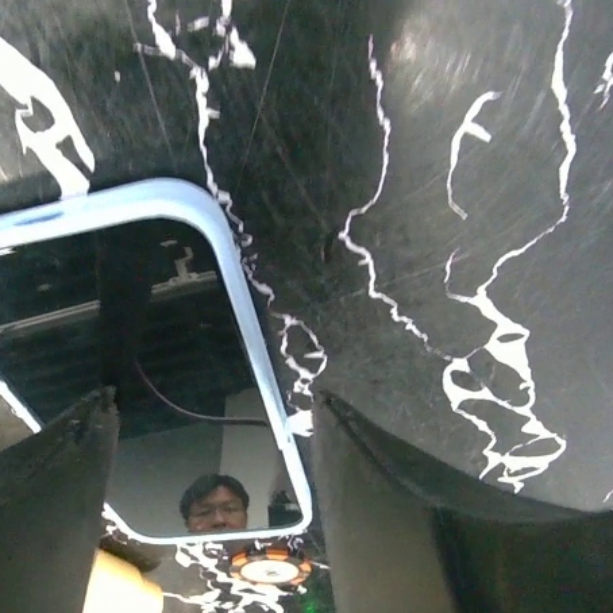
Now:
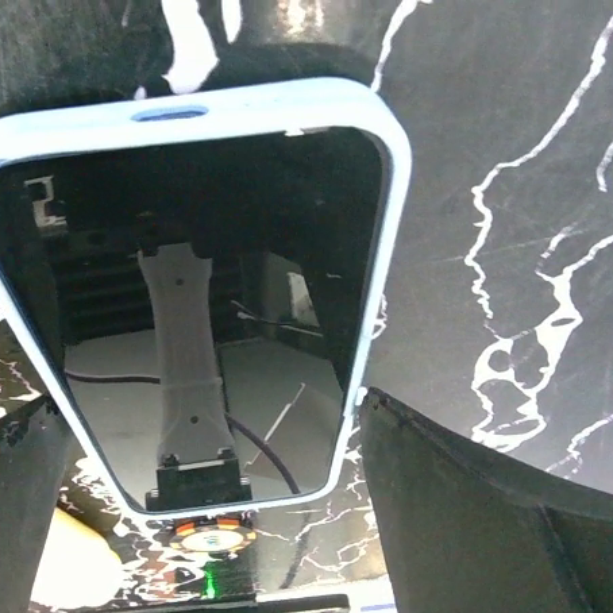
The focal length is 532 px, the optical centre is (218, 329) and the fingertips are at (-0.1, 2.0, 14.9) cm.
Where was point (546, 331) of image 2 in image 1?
[497, 348]
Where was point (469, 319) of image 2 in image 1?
[407, 344]
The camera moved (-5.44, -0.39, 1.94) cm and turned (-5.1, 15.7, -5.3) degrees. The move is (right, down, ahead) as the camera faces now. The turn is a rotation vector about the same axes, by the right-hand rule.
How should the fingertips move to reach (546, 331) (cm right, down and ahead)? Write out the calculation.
In image 1: (497, 348)
Lens distortion: small
Corrected for the turn = (497, 348) rotated by (5.1, -15.7, 5.3) degrees = (330, 318)
Parallax in x = 330 - 546 = -216 px
Pixels from centre = 330 - 218 = 112 px
Depth = (focal length * move right - pixels from centre * move ahead) / parallax = (532 * (-5.44) - 112 * 1.94) / (-216) = (-2894.08 - 217.28) / (-216) = -3111.36 / (-216) = 14.4 cm
Right of the camera = (x - centre x) * depth / focal length = (546 - 218) * 14.4 / 532 = 8.9 cm
Down from the camera = (y - centre y) * depth / focal length = (331 - 329) * 14.4 / 532 = 0.1 cm
From the fingertips = (right, down, depth) - fingertips = (8.9, 0.1, 14.4) - (-0.1, 2.0, 14.9) = (9.0, -1.9, -0.5) cm
Between the fingers? no
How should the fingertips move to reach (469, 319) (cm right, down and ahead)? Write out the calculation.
In image 1: (407, 344)
Lens distortion: small
Corrected for the turn = (407, 344) rotated by (5.1, -15.7, 5.3) degrees = (254, 307)
Parallax in x = 254 - 469 = -215 px
Pixels from centre = 254 - 218 = 36 px
Depth = (focal length * move right - pixels from centre * move ahead) / parallax = (532 * (-5.44) - 36 * 1.94) / (-215) = (-2894.08 - 69.84) / (-215) = -2963.92 / (-215) = 13.8 cm
Right of the camera = (x - centre x) * depth / focal length = (469 - 218) * 13.8 / 532 = 6.5 cm
Down from the camera = (y - centre y) * depth / focal length = (319 - 329) * 13.8 / 532 = -0.3 cm
From the fingertips = (right, down, depth) - fingertips = (6.5, -0.3, 13.8) - (-0.1, 2.0, 14.9) = (6.6, -2.3, -1.1) cm
Between the fingers? no
